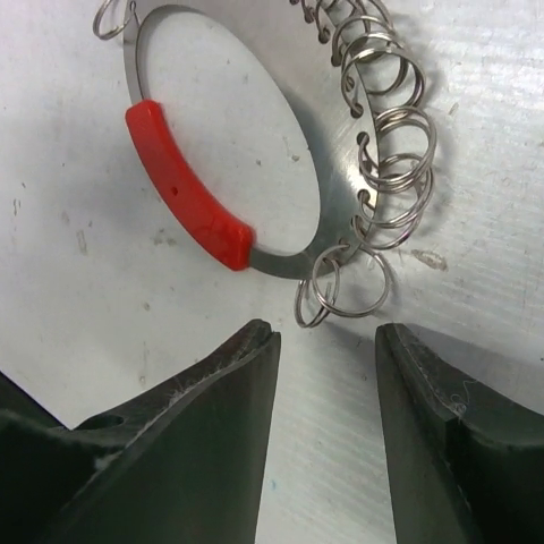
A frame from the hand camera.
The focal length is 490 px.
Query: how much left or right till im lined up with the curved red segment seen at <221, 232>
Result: left: 1.5 in
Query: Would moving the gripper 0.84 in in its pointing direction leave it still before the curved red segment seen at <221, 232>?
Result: yes
